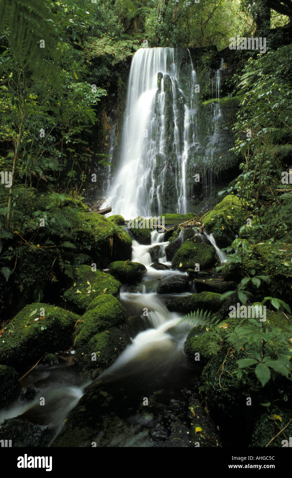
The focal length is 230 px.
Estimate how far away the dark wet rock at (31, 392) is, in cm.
291.4
